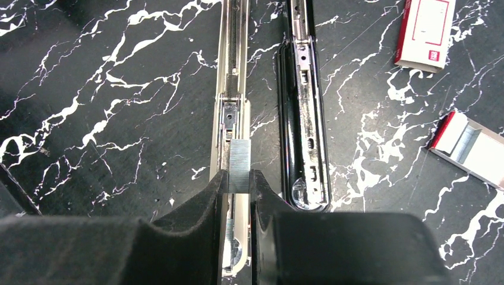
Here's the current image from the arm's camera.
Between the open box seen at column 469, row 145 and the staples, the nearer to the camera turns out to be the staples.
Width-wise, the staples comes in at 0.013 m.
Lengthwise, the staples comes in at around 0.032 m.
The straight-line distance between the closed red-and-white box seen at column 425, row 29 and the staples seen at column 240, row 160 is 0.211 m.
